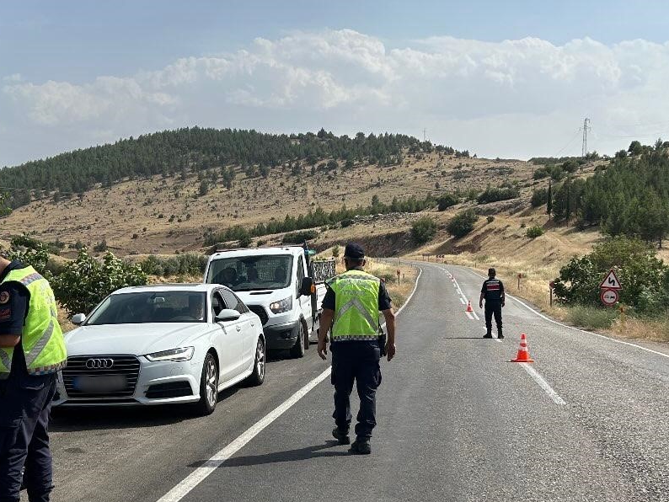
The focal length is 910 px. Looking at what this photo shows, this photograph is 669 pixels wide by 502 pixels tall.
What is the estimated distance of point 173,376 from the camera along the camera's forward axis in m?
9.72

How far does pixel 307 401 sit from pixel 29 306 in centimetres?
618

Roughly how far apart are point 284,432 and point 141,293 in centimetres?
377

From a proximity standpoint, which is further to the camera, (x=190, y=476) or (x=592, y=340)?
(x=592, y=340)

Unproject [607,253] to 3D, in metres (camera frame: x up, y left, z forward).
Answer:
(-0.20, -15.21, 51.13)

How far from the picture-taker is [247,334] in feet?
40.6

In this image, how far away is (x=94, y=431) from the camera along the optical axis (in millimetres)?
9407

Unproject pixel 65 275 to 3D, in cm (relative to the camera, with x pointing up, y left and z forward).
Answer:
(-72, 774, 2586)

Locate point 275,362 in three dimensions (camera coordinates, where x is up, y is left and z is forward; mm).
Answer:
(-2037, 1070, 16401)

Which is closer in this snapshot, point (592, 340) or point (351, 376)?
point (351, 376)

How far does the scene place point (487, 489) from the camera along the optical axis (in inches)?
271

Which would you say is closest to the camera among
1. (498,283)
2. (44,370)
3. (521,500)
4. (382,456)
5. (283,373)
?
(44,370)

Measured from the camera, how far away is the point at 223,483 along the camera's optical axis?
6.96 m

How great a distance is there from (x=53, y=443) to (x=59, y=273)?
19.0 m

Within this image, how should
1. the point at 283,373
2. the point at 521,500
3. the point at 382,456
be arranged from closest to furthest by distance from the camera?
the point at 521,500
the point at 382,456
the point at 283,373

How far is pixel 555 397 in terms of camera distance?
39.3 feet

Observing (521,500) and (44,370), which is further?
(521,500)

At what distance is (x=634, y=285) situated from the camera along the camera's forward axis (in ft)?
140

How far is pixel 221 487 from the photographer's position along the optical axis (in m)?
6.86

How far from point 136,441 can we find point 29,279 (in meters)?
3.54

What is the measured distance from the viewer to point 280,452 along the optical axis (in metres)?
8.18

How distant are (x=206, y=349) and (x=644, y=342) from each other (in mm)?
17177

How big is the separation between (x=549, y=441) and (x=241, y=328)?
188 inches
